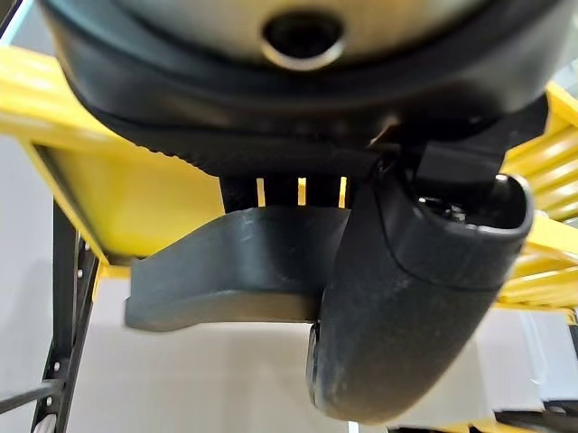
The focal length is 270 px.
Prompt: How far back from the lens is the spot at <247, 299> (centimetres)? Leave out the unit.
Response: 9.9

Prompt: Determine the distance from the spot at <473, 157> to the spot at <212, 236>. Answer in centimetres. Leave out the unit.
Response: 9.3

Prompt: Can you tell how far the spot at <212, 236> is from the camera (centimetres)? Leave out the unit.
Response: 11.3

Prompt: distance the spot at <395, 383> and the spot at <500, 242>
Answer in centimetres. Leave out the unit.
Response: 5.5

